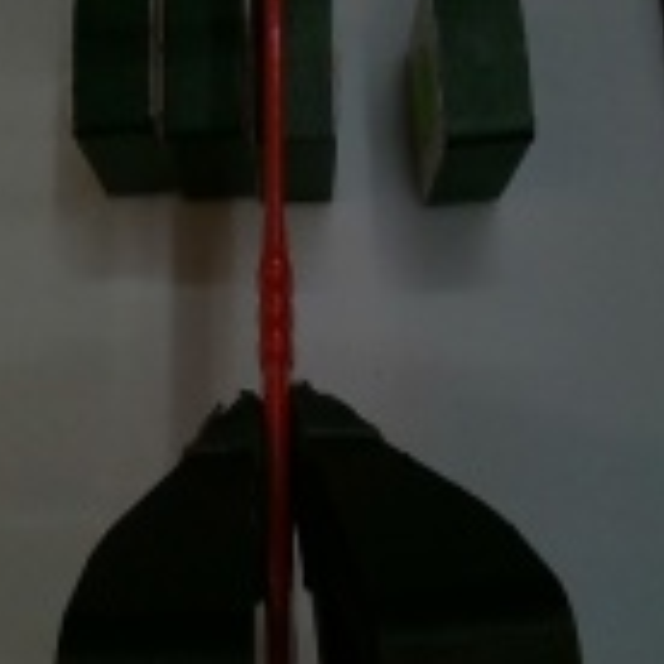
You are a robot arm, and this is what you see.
the spot at [565, 156] camera depth (inches): 7.5
depth to the spot at [137, 209] (inches): 7.2
viewer distance to the spot at [469, 382] (inches): 7.1
depth reading for the spot at [560, 141] (inches): 7.5
proximity winner the spot at [368, 613] vs the spot at [108, 488]: spot at [368, 613]
